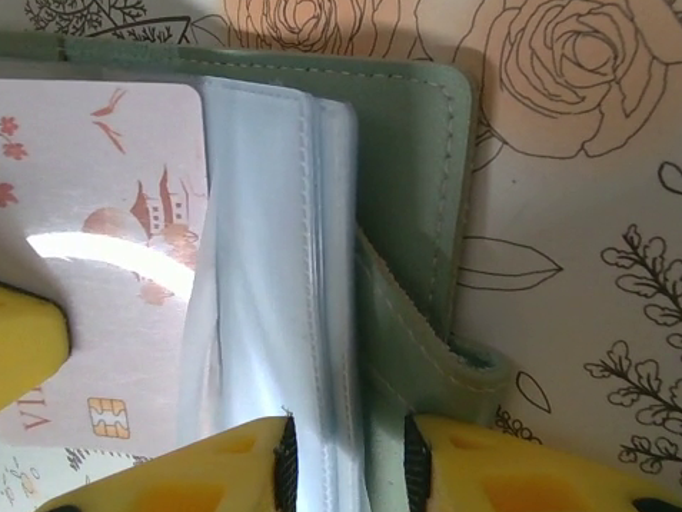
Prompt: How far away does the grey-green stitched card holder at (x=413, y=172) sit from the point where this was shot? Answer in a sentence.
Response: I'd estimate 83 mm.

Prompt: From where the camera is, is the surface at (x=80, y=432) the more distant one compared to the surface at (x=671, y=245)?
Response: yes

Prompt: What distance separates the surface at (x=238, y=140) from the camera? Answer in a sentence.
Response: I'd estimate 89 mm.

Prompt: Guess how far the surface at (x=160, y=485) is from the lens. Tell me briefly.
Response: Depth: 71 mm.

